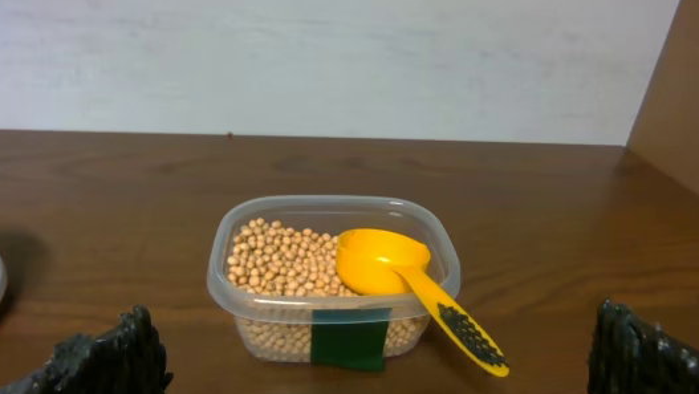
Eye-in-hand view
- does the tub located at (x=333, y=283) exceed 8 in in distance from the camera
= Yes.
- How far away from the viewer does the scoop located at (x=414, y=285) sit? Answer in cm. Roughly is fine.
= 25
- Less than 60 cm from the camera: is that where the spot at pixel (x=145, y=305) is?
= Yes.
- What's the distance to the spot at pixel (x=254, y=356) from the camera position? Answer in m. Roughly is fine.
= 0.29
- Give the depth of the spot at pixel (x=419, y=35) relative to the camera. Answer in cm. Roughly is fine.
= 56
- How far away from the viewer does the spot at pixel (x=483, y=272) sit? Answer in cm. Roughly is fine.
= 38
